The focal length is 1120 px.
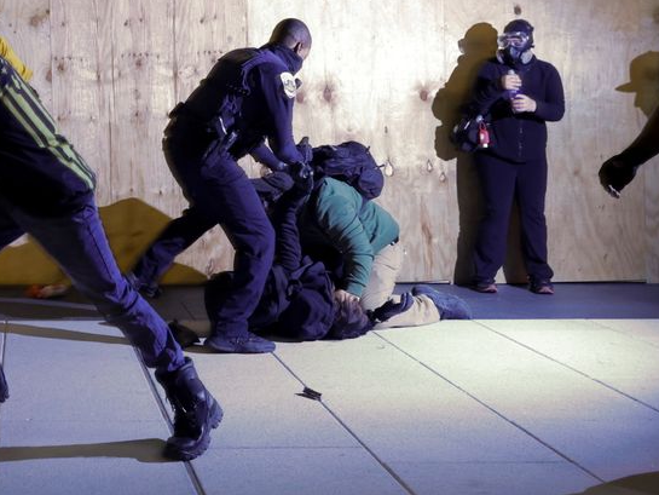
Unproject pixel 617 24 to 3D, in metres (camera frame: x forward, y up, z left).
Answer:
(8.56, 1.69, -2.18)

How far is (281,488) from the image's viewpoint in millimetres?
3560

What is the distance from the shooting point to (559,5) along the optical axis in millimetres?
8455

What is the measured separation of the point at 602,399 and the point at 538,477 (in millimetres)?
1240

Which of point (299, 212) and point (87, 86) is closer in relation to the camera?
point (299, 212)

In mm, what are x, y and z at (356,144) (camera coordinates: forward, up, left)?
(6510, 597, -154)

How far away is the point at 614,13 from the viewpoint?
854 centimetres

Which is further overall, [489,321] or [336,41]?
[336,41]

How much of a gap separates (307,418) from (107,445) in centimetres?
85

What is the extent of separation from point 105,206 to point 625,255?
3.95 meters

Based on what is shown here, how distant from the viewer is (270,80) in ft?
18.2

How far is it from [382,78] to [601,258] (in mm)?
2178

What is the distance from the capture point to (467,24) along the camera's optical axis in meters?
8.37

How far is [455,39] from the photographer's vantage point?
838 centimetres

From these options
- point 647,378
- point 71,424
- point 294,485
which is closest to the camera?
point 294,485

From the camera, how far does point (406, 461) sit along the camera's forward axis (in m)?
3.89

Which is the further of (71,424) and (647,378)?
(647,378)

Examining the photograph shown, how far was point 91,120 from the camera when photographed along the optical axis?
7910 mm

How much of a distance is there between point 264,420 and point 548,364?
1.79 metres

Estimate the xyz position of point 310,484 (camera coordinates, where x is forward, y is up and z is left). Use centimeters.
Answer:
(360, -76, 6)

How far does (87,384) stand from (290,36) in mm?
2141

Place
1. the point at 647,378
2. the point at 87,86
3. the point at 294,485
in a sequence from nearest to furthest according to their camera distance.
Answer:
the point at 294,485 < the point at 647,378 < the point at 87,86

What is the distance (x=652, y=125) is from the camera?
382 centimetres
